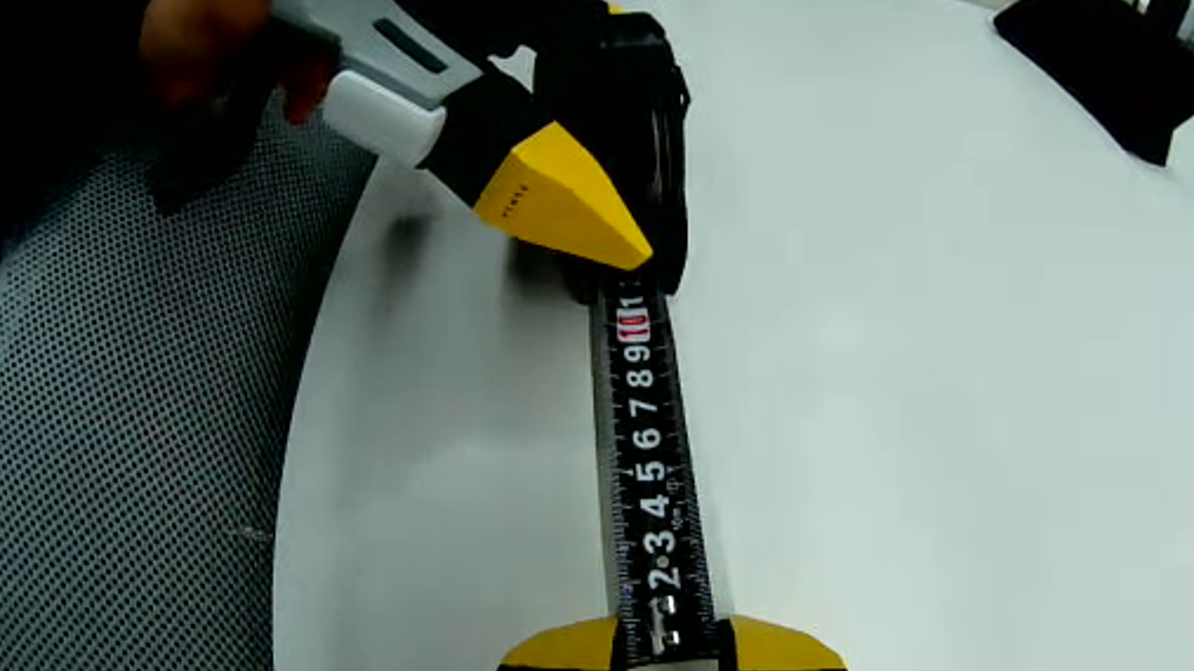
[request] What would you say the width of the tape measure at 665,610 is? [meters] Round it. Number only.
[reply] 0.02
